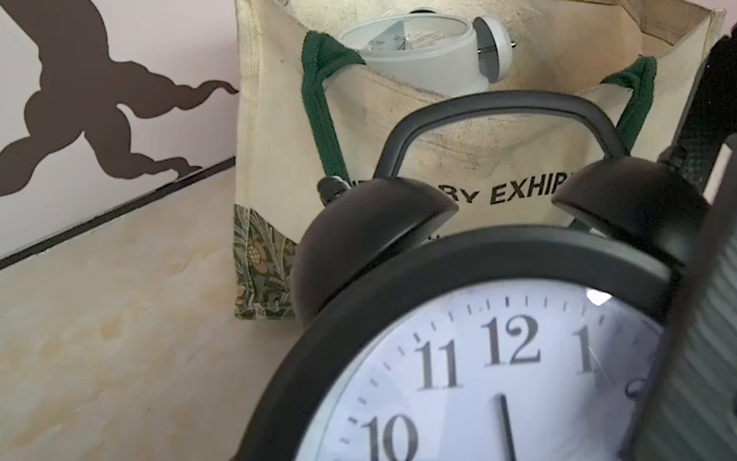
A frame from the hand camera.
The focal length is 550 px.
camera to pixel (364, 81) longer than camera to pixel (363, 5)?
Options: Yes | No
No
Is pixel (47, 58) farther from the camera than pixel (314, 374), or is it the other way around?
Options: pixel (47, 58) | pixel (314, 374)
pixel (47, 58)
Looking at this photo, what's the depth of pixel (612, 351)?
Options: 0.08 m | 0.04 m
0.08 m
